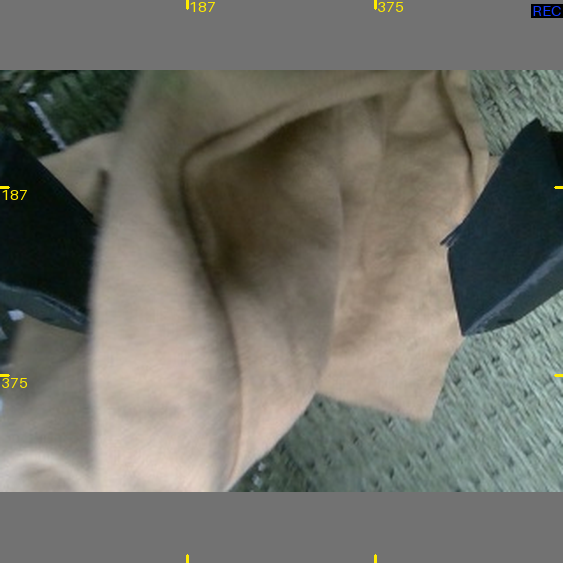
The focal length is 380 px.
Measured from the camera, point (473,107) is 139 mm away.
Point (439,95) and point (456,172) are 31 mm apart.
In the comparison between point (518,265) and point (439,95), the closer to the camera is point (518,265).
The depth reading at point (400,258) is 140 mm.
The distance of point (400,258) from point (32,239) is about 112 mm.
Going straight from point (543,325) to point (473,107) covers 102 mm.
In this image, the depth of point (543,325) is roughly 165 mm.
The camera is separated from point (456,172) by 139 mm.
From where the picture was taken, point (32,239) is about 74 mm away.
